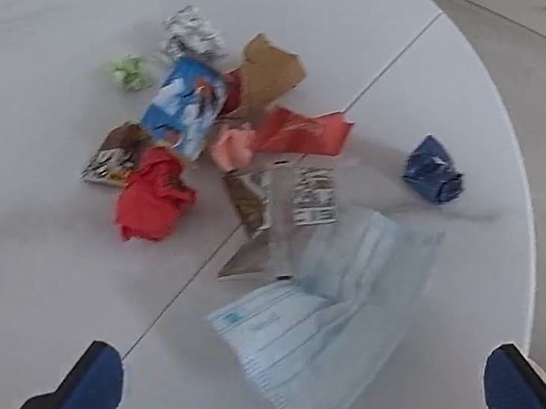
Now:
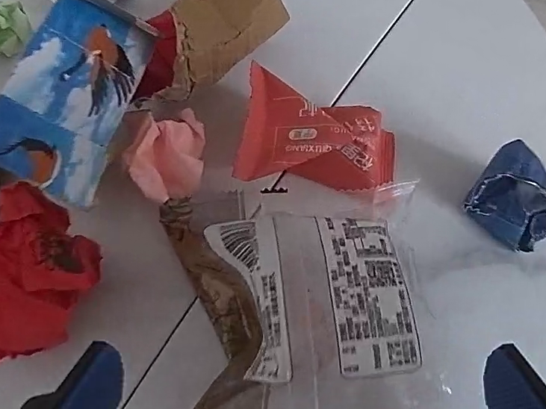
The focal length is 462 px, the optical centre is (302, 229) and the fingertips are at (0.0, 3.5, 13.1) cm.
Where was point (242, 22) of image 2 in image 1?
[277, 77]
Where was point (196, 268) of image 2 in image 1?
[243, 201]
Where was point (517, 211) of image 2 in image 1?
[436, 180]
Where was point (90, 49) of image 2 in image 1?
[197, 86]
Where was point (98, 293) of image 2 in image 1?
[188, 215]
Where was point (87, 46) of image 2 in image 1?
[195, 84]
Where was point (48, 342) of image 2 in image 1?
[164, 234]
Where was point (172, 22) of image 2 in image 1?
[240, 75]
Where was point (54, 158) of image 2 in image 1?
[179, 135]
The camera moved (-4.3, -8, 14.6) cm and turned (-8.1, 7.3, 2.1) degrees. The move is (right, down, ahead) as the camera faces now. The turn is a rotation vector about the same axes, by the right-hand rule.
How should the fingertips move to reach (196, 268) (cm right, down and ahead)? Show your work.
In image 1: (243, 201)
Lens distortion: small
With the camera's turn undone = (243, 201) rotated by (8.1, -7.3, -2.1) degrees = (178, 136)
Shift in y = 136 − 268 = -132 px
Pixels from centre = 136 − 229 = -93 px
Depth = (focal length × move down − pixels from centre × move ahead) / shift = (462 × (-8) − (-93) × 14.6) / (-132) = (-3696 − (-1357.8)) / (-132) = -2338.2 / (-132) = 17.7 cm
Right of the camera = (x − centre x) × depth / focal length = (196 − 302) × 17.7 / 462 = -4.1 cm
Down from the camera = (y − centre y) × depth / focal length = (268 − 229) × 17.7 / 462 = 1.5 cm
Offset = (right, down, depth) − fingertips = (-4.1, 1.5, 17.7) − (0.0, 3.5, 13.1) = (-4.1, -2.0, 4.6) cm
Would the fingertips close on that exact spot? no
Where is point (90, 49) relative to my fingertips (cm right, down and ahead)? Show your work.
In image 1: (197, 86)
Lens distortion: too large to triangulate
Depth by eye ≈ 15.3 cm
Right of the camera ≈ -8.1 cm
Down from the camera ≈ -6.9 cm
Offset = (right, down, depth) − fingertips = (-8.1, -6.9, 15.3) − (0.0, 3.5, 13.1) = (-8.1, -10.4, 2.2) cm
Would the fingertips close on that exact spot? no
